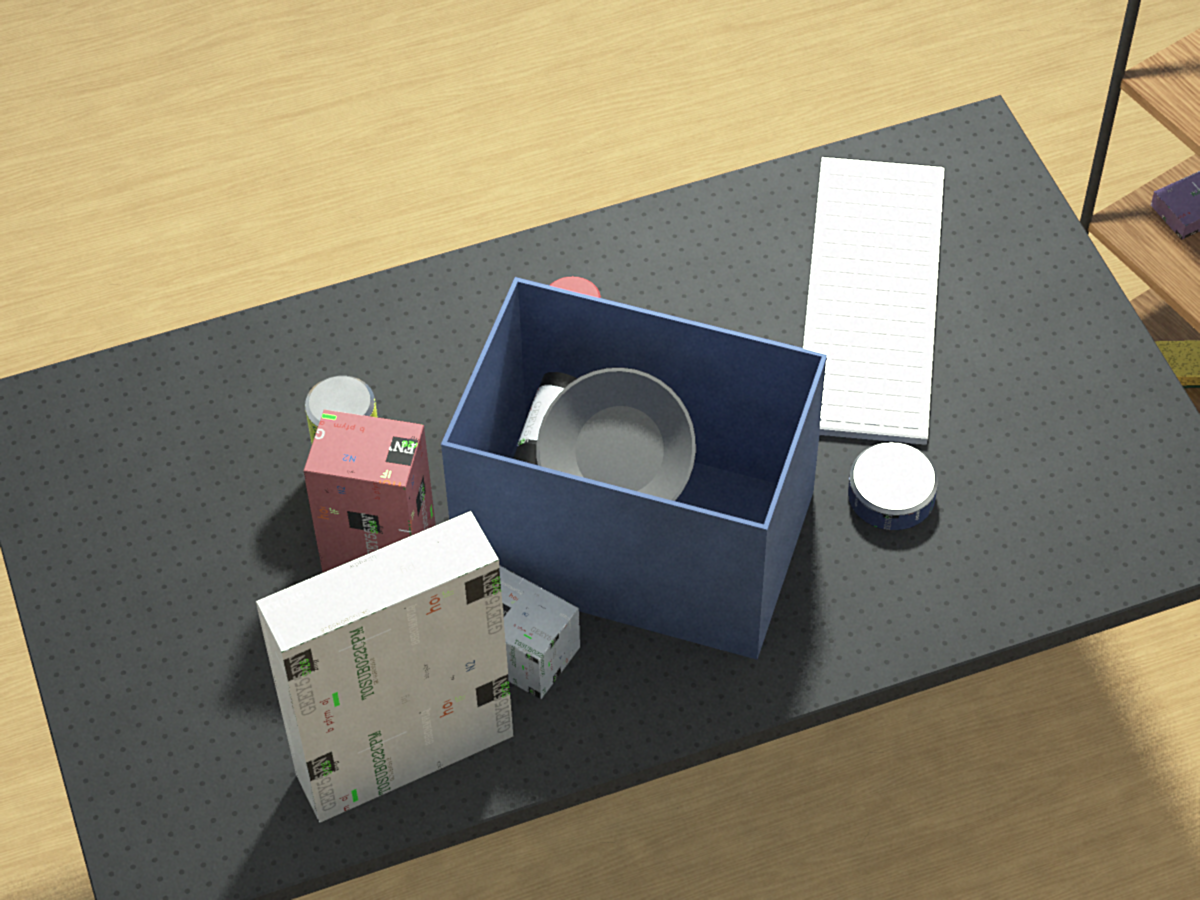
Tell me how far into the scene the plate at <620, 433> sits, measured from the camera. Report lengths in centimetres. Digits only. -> 234
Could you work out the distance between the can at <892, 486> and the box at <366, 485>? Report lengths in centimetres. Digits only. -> 51
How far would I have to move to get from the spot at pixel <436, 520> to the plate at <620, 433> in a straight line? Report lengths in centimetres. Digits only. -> 23
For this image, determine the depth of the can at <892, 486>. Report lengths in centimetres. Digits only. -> 243
